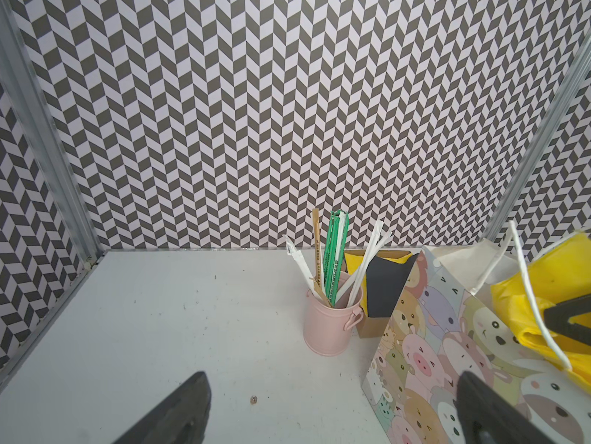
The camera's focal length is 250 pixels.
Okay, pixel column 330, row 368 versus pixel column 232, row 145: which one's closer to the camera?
pixel column 330, row 368
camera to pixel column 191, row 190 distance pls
about 0.630 m
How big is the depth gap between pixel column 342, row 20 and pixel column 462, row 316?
about 0.305 m
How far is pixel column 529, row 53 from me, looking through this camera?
about 0.577 m
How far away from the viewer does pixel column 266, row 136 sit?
about 0.594 m
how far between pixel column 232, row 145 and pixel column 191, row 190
about 0.144 m
